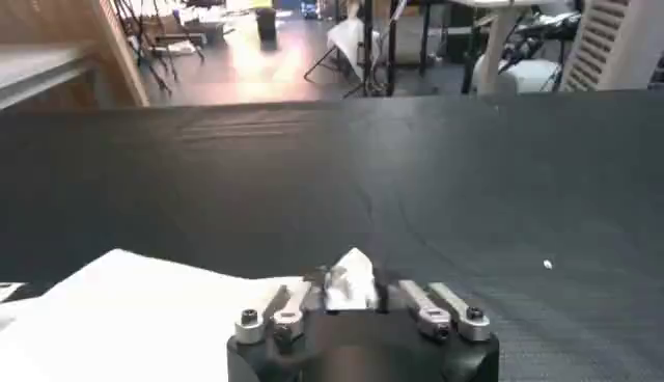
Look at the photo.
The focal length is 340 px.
> How far back from the lens is the point at (536,65) (metres)? Leave out the unit.
2.547
> From where this photo was taken, how far away is the point at (490,61) (metres)? Leave out the unit.
1.486
> For the white T-shirt seen at (156,310) and the point at (133,195), whose distance to the camera is larger?
point at (133,195)
> Could you estimate how far the point at (410,255) is from the camera (metres)? Leave out the unit.
0.232
> Please report the distance between the lens and the point at (193,171). In metres, please. Leave out the unit.
0.334
> what is distance of the point at (356,155) to the camera
In metres, please. Leave out the unit.
0.349
> Checking: how far is the point at (215,160) from my camera right now (metres)? Leave out the unit.
0.349
> Please estimate how far the white T-shirt seen at (156,310) lies from the point at (193,171). In metres, please. Leave out the unit.
0.165
